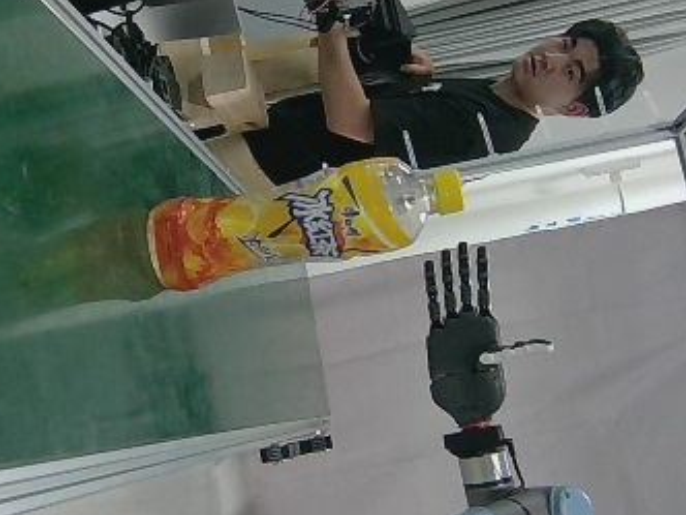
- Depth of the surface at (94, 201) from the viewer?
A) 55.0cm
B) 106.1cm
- A
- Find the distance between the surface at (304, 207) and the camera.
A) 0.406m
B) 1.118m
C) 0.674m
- C
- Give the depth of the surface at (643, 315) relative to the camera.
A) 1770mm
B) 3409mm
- A
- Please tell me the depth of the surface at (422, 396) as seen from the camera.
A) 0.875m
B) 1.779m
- B
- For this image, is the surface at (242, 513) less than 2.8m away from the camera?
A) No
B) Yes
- B
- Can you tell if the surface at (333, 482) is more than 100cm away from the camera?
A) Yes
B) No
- A
